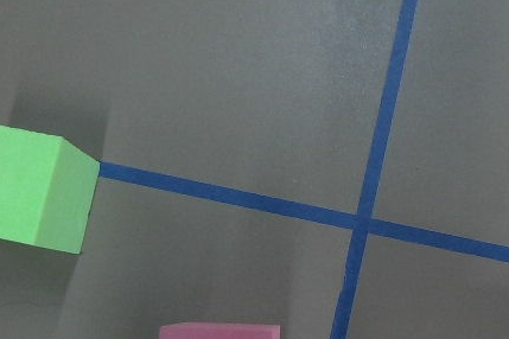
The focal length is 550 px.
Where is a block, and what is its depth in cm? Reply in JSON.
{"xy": [24, 184], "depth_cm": 28.8}
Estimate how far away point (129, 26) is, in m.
0.355
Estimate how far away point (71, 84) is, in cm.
35.1
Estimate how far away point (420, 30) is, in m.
0.361
